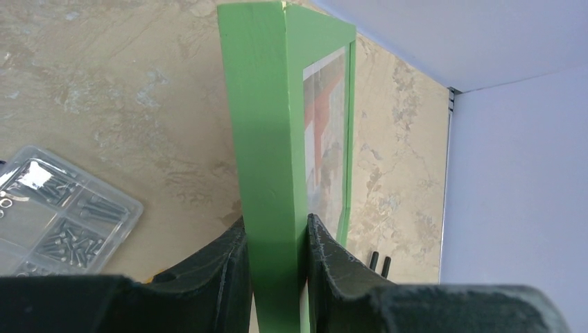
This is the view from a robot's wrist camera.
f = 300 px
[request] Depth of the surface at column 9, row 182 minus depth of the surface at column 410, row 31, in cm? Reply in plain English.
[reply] Something like -34.0 centimetres.
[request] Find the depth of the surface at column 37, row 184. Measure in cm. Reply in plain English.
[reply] I'd say 32.8 centimetres.
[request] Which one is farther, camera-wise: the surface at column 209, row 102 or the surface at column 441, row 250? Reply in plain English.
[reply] The surface at column 441, row 250 is the more distant one.
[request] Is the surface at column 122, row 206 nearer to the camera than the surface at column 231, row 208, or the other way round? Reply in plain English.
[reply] Going with the surface at column 122, row 206.
